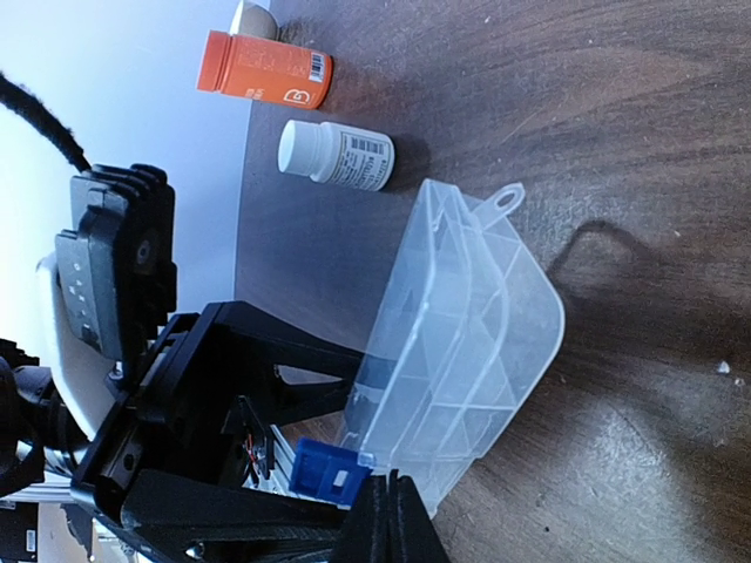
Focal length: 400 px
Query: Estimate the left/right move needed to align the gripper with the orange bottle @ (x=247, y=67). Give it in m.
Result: Left 0.106m
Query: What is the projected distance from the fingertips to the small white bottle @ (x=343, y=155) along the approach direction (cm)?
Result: 14.5cm
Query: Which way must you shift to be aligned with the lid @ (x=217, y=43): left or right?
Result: Left
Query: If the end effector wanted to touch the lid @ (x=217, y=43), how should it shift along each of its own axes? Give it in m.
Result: Left 0.127m, then up 0.151m, then forward 0.237m
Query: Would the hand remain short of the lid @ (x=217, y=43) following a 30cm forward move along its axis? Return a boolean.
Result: False
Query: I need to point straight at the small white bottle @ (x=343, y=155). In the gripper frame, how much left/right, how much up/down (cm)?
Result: Left 2.2cm, then up 6.6cm
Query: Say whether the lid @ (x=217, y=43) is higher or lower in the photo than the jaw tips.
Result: Higher
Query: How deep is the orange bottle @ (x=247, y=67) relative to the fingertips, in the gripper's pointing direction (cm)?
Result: 24.5cm
